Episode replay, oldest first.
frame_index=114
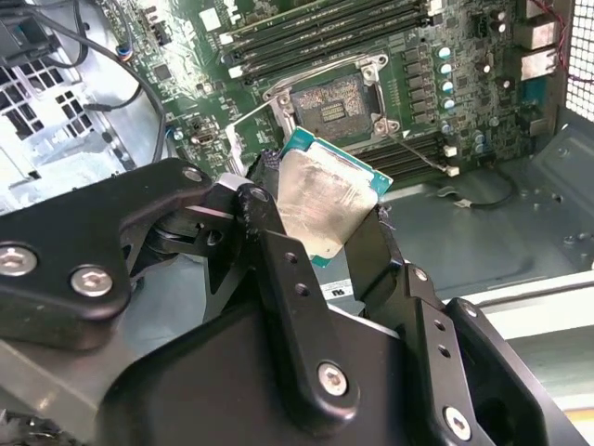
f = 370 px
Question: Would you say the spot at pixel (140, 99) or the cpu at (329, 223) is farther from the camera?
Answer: the spot at pixel (140, 99)

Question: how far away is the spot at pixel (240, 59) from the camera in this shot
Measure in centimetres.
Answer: roughly 28.0 centimetres

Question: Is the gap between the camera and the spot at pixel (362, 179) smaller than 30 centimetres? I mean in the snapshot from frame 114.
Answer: yes

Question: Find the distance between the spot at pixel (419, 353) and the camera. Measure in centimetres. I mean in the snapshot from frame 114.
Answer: roughly 8.1 centimetres

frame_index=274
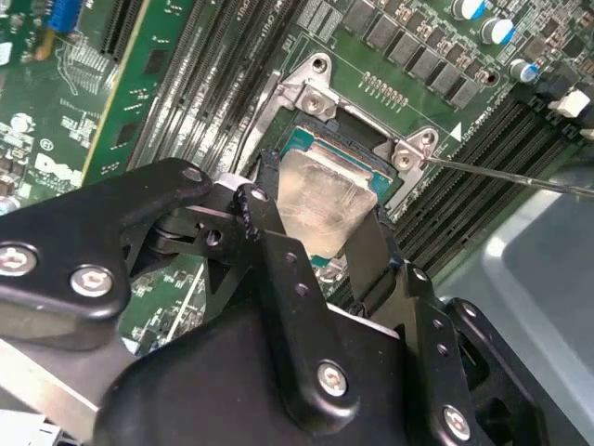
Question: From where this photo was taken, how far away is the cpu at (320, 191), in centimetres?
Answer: roughly 14.4 centimetres

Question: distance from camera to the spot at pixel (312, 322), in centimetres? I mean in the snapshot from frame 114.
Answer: roughly 7.1 centimetres

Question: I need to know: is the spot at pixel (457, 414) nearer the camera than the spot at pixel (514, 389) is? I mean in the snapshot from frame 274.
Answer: yes

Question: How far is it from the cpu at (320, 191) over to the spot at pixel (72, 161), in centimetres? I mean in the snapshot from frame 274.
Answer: roughly 11.0 centimetres

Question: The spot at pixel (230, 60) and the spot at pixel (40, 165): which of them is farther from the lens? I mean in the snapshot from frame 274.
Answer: the spot at pixel (40, 165)

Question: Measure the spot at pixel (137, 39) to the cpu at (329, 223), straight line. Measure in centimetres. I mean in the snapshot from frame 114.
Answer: roughly 23.5 centimetres

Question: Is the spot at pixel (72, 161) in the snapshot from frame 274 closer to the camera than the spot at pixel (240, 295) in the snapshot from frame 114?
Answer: no

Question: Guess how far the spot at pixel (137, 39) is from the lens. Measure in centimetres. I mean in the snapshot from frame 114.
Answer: roughly 27.9 centimetres

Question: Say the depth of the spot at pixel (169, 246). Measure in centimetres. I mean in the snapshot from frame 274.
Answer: roughly 9.9 centimetres

